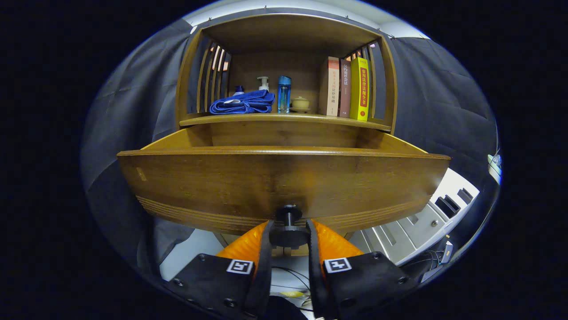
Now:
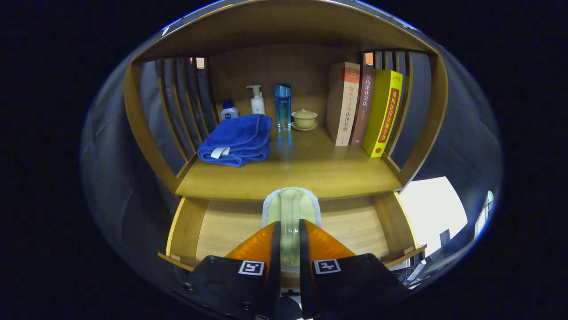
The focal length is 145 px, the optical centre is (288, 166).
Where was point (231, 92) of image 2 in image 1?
[244, 82]
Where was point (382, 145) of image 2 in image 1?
[364, 108]
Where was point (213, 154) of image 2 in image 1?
[225, 102]
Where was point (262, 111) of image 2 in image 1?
hidden
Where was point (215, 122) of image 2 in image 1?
hidden
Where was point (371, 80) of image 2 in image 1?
[347, 68]
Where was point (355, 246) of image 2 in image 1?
hidden
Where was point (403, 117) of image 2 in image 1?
[373, 83]
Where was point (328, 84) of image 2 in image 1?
[319, 80]
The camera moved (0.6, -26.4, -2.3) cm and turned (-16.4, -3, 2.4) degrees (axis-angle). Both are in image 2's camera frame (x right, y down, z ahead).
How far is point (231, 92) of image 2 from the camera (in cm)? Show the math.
Same point in image 1: (244, 82)
Lens distortion: too large to triangulate
Depth: about 42.7 cm
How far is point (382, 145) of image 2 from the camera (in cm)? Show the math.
Same point in image 1: (364, 108)
Lens distortion: too large to triangulate
Depth: about 32.9 cm
